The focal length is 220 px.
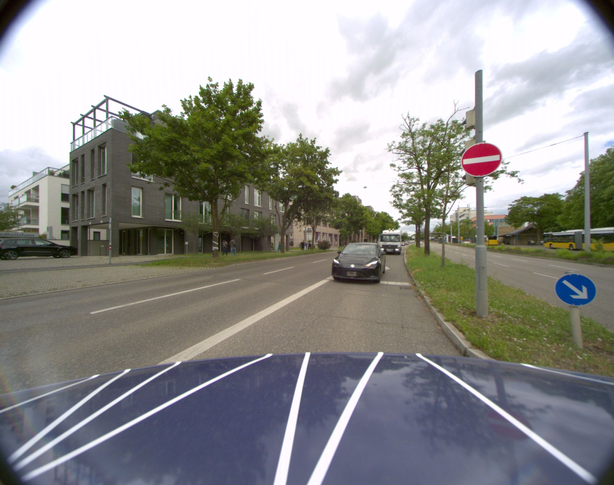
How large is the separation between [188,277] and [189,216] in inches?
486

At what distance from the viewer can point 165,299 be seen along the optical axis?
19.9 ft

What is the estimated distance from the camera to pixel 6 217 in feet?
60.7

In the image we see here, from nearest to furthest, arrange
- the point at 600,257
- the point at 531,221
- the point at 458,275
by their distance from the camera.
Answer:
the point at 458,275, the point at 600,257, the point at 531,221

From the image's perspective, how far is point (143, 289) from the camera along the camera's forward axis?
7260 mm

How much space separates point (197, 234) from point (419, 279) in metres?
18.9

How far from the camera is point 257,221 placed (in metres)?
28.4

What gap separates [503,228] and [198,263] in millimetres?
95848

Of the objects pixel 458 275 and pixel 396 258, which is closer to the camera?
pixel 458 275

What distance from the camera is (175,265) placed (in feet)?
42.3

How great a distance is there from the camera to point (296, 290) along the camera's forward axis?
728 cm

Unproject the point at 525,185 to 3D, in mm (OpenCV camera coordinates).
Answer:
(8750, -2397, 8691)

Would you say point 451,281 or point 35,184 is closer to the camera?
point 451,281

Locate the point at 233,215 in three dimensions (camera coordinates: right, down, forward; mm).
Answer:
(-9713, -3845, 28185)

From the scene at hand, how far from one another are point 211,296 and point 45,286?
6.30 m

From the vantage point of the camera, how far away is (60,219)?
26.3m

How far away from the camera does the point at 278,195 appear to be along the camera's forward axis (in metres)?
19.0

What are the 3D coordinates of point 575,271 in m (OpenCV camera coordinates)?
(16.21, 1.62, 13.07)

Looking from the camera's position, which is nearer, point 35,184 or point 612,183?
point 612,183

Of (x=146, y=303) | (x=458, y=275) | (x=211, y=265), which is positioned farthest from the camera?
(x=211, y=265)

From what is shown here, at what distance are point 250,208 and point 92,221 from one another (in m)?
16.2

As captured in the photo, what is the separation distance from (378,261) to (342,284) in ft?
5.79

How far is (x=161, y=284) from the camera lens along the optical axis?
8026 mm
